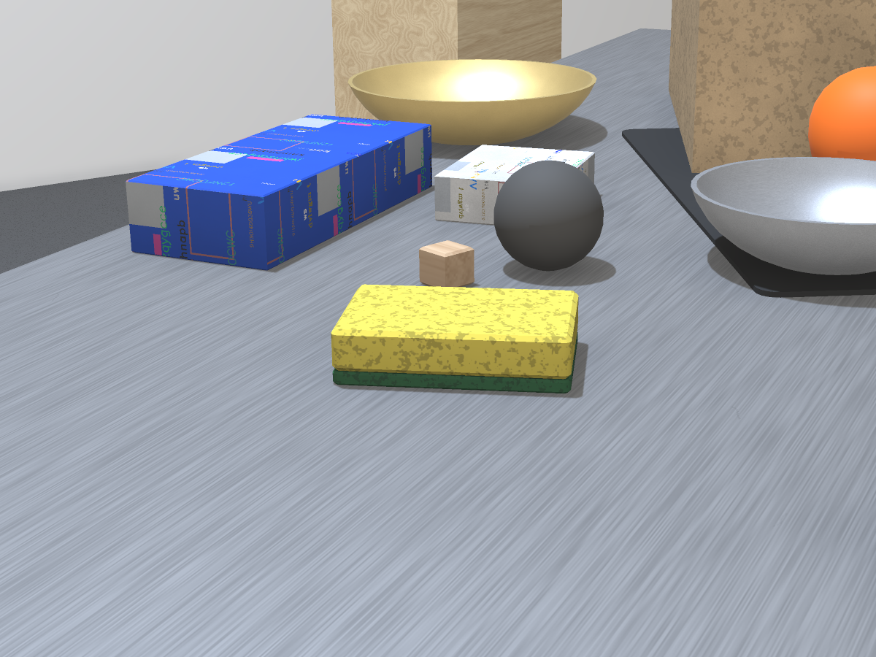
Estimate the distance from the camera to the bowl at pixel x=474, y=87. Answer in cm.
114.7 cm

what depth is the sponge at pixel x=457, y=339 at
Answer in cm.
59.5 cm

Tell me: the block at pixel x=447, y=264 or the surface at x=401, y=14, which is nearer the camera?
The block at pixel x=447, y=264

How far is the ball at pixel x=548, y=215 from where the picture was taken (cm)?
72.4 cm

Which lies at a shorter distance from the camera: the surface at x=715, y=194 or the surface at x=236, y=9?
The surface at x=715, y=194

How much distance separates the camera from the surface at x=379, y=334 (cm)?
60.0 cm

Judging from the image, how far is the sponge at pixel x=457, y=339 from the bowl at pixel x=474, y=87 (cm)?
58.5 cm

